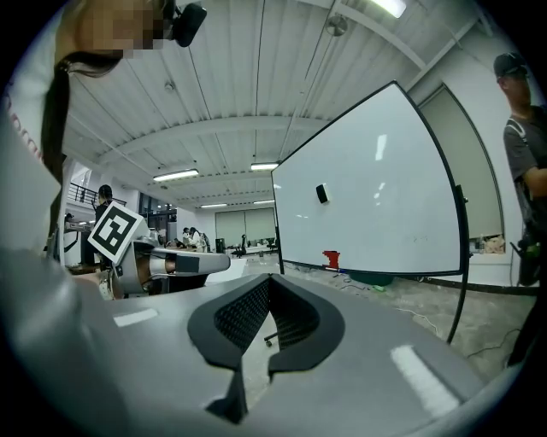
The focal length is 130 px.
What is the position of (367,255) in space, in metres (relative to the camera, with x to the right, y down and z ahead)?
(0.437, 0.183, 0.516)

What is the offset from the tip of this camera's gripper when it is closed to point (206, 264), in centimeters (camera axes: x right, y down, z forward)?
(-7.6, 0.5, 3.5)

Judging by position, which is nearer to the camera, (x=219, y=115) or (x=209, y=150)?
(x=219, y=115)

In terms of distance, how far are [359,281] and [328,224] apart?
1920 millimetres

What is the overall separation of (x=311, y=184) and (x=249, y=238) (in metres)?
3.73

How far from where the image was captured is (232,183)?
11.862 ft

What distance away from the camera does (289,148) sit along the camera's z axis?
2481mm

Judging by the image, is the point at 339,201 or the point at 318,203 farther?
the point at 318,203

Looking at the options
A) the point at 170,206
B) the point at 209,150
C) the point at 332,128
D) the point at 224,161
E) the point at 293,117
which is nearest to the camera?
the point at 332,128

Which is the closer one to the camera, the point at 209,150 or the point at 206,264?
the point at 206,264

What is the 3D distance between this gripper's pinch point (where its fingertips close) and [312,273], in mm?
3019

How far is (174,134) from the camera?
1.44 metres

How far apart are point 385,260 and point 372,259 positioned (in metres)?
0.06

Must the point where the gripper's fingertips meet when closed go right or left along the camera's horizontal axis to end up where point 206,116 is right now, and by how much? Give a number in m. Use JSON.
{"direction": "left", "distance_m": 0.960}

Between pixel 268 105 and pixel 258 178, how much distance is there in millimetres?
2049

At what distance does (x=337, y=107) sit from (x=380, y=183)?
1.84 m

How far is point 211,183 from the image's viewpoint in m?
3.41

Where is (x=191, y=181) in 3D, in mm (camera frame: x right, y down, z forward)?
(-2288, -969, 3111)

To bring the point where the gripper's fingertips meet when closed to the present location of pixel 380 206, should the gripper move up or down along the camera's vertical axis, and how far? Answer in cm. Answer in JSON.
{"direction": "up", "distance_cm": 9.8}

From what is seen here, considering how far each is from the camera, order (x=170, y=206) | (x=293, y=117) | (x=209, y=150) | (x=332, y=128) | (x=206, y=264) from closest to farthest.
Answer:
(x=206, y=264), (x=332, y=128), (x=293, y=117), (x=209, y=150), (x=170, y=206)

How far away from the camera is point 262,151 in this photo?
2.50 m

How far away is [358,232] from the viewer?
1.827 ft

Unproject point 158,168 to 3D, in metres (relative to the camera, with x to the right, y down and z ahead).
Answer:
(-2.699, -1.122, 2.299)

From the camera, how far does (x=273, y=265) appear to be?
151.30 inches

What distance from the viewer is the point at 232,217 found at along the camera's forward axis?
13.584ft

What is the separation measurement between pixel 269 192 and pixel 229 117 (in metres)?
2.55

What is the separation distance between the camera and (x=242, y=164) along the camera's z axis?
289.1 centimetres
